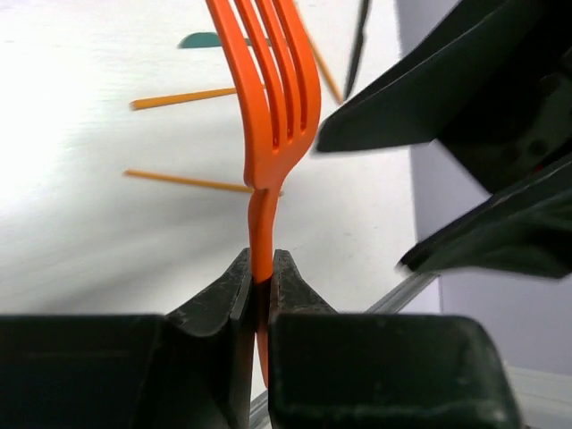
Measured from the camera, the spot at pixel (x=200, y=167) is 14 in away.
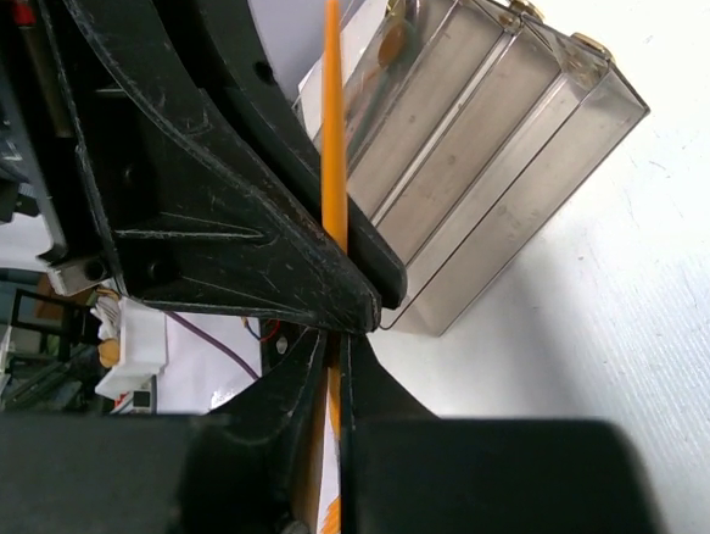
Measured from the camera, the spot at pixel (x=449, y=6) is 18 in away.
